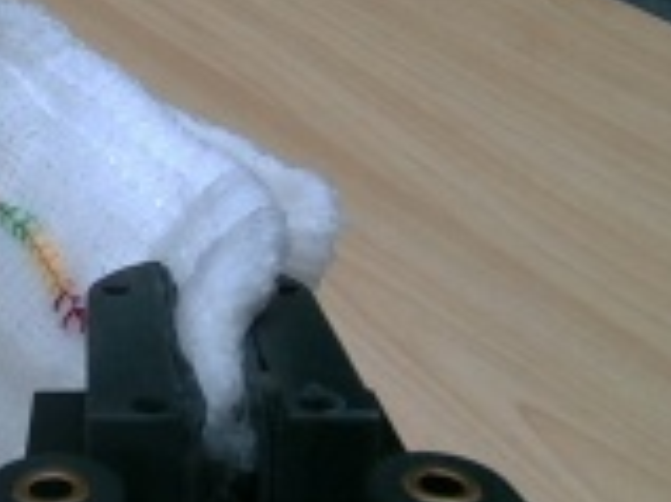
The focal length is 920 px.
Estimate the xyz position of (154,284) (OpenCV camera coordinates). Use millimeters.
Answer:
(-18, 3, 93)

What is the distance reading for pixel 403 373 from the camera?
240 millimetres

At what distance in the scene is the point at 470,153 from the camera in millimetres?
302

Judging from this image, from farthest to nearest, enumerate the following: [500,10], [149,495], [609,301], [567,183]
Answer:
[500,10], [567,183], [609,301], [149,495]

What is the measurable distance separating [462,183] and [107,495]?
238 millimetres

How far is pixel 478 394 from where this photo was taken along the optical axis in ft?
0.789

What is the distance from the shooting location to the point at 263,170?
11.2cm

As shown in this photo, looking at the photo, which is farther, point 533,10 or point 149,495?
point 533,10

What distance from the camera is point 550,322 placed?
26.1 cm

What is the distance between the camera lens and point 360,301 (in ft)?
0.832

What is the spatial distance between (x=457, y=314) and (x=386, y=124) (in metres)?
0.077

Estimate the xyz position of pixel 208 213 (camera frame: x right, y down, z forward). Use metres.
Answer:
(-0.014, -0.004, 0.099)

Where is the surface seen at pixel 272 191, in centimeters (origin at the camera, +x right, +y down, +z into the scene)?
(-0.8, -0.7, 10.7)

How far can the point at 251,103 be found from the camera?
30.1 centimetres

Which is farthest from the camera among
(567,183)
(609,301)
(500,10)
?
(500,10)

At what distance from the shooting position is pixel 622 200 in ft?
0.980

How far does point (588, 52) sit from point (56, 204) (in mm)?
277

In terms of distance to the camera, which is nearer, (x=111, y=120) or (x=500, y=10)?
(x=111, y=120)

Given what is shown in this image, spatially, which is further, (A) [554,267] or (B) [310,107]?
(B) [310,107]

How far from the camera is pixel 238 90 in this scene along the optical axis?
30.4cm

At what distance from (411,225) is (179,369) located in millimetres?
196

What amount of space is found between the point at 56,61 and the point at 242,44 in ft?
0.671
